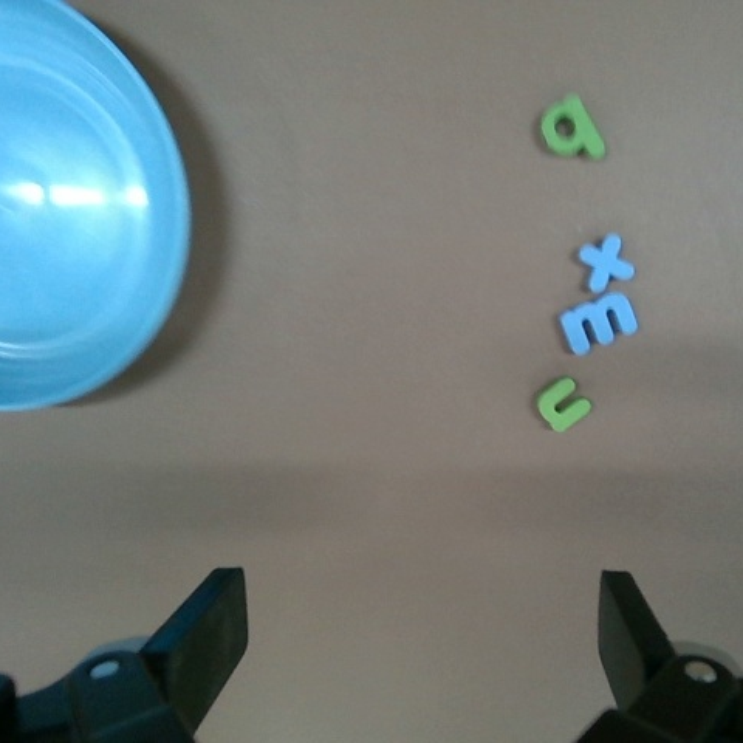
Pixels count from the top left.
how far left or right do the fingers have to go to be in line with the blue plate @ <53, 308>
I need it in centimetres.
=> left 19.8 cm
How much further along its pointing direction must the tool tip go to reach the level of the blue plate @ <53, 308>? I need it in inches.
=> 5.8 in
